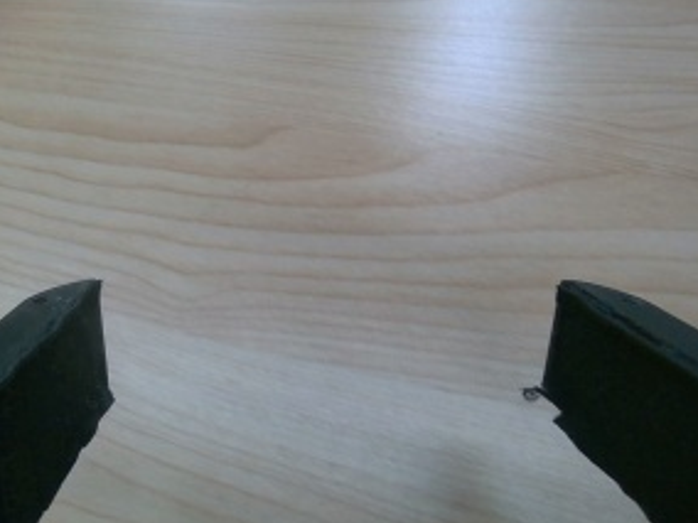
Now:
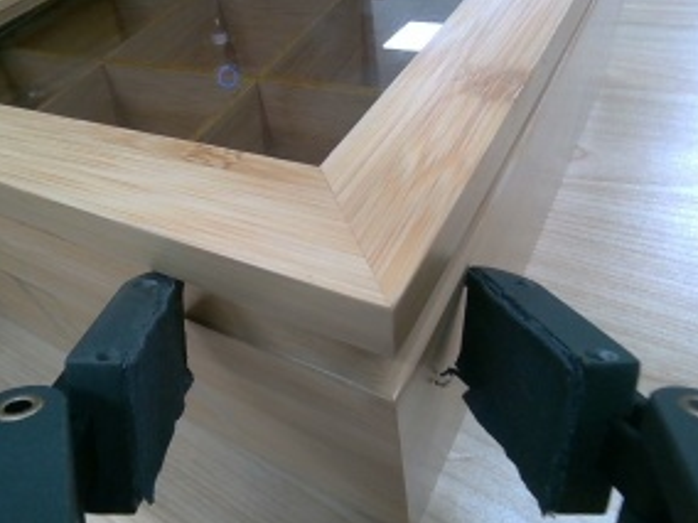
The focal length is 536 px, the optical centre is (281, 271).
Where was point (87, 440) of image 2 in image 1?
on the gripper
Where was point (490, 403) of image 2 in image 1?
on the gripper
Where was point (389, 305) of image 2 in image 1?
out of view
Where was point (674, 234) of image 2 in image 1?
[14, 4]
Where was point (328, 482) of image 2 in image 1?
out of view
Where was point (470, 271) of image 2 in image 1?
on the gripper
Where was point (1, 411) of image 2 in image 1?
on the gripper
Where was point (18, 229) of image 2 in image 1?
out of view
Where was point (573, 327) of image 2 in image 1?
on the gripper
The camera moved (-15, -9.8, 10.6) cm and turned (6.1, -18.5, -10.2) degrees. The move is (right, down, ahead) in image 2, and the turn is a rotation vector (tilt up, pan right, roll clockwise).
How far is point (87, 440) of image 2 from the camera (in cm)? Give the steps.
In image 1: it moves with the camera, so can't triangulate
Depth ≈ 6.5 cm
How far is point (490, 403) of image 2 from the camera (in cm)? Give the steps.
In image 1: it moves with the camera, so can't triangulate
Depth ≈ 8.6 cm
